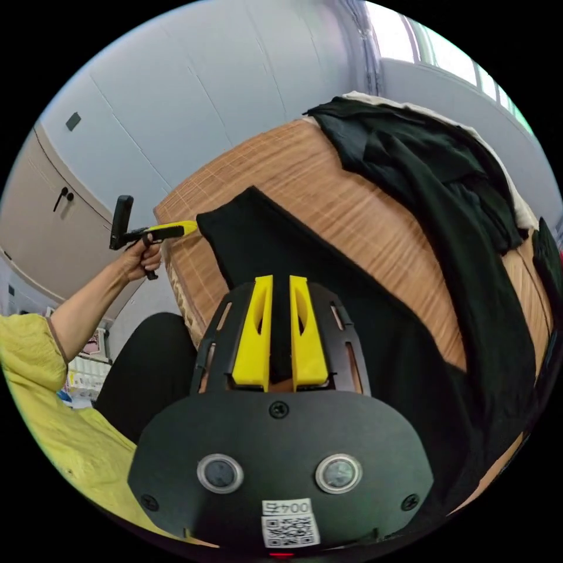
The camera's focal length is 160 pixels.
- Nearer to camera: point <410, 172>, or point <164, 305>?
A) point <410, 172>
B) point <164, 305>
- A)
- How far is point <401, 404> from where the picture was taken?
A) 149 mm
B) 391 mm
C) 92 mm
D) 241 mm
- A)
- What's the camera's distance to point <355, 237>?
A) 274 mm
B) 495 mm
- A)
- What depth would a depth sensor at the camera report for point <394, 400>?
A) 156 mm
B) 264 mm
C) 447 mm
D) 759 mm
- A)
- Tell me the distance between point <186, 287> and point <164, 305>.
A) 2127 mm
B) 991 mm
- B)
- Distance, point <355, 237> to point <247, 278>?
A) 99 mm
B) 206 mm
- B)
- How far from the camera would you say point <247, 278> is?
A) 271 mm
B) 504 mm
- A)
